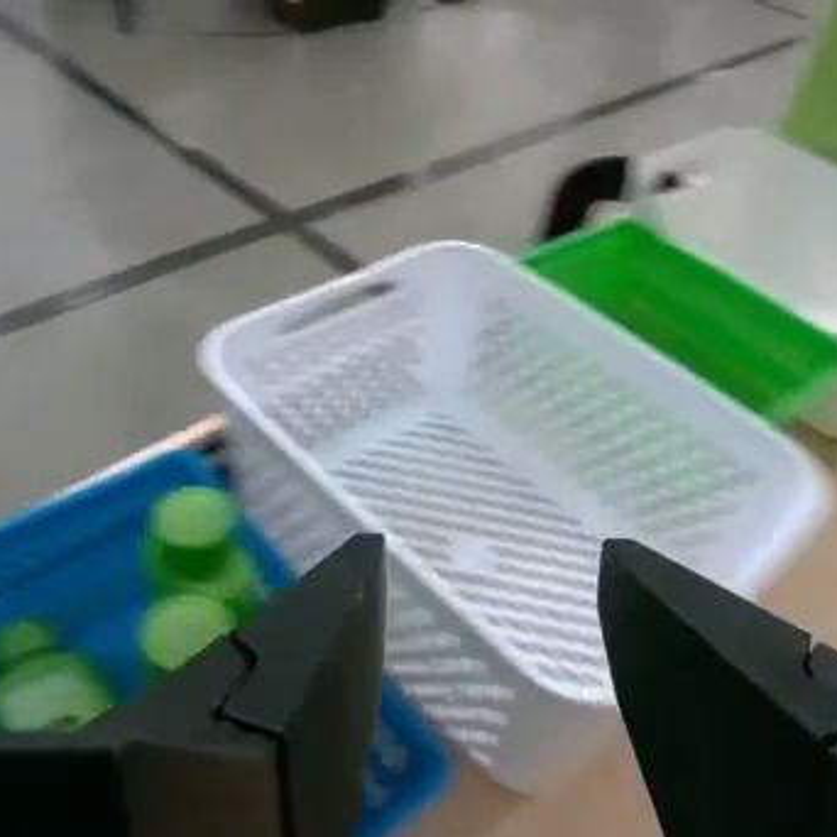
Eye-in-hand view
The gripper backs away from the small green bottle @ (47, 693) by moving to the right.
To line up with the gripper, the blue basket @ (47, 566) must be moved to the right in this image.
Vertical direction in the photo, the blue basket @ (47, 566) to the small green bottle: down.
